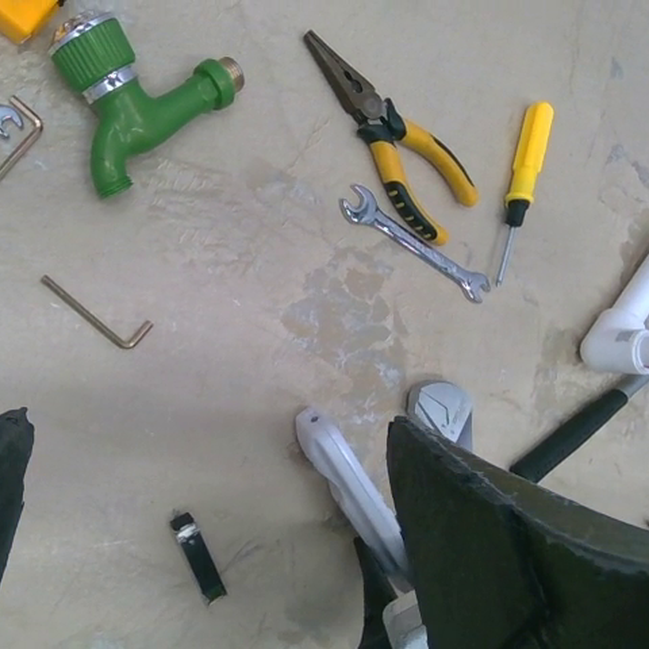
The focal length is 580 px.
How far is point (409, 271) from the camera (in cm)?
39.9
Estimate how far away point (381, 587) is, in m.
0.312
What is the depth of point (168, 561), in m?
0.333
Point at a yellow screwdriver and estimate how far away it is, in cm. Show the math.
Position in the image: (541, 114)
Edge pixels: (496, 285), (543, 102)
Span in the image = √((543 - 496)² + (285 - 102)²) = 189 px
True span ≈ 14.2 cm
Distance from the camera = focal length × true span / span in the image = 580 × 14.2 / 189 = 43.6 cm
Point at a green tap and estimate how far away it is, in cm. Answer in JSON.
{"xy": [91, 50], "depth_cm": 27.9}
